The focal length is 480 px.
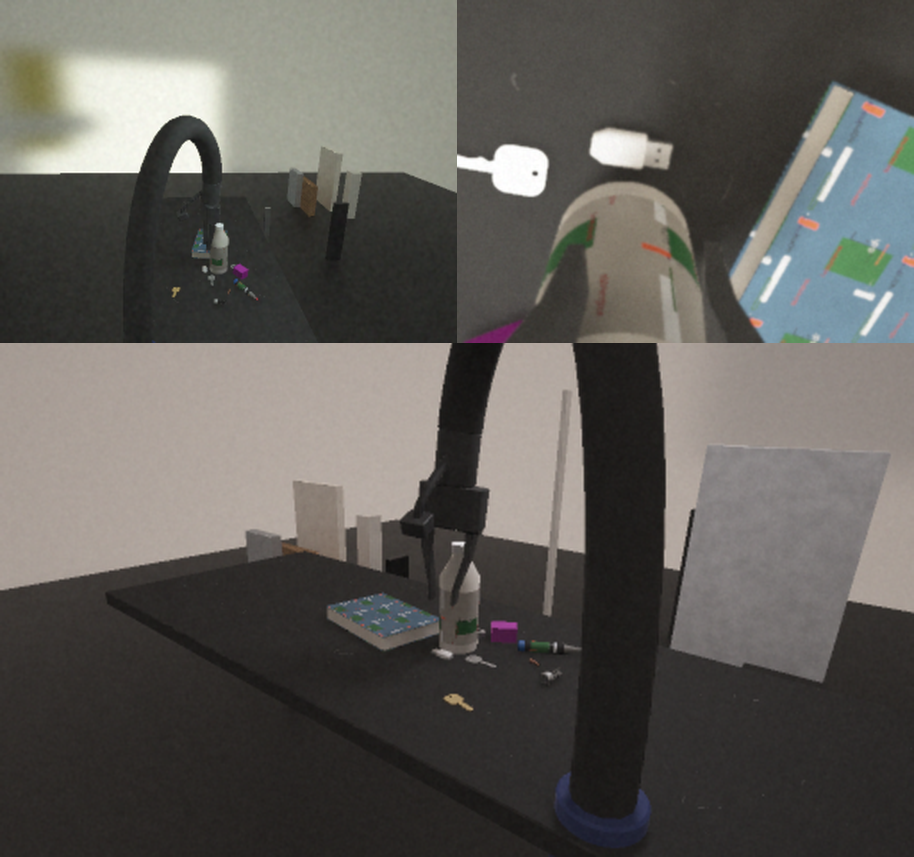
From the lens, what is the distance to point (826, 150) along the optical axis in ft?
0.686

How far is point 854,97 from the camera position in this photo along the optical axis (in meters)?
0.201

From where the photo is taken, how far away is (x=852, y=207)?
8.71 inches

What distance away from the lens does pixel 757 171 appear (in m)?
0.238

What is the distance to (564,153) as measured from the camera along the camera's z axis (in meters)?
0.225
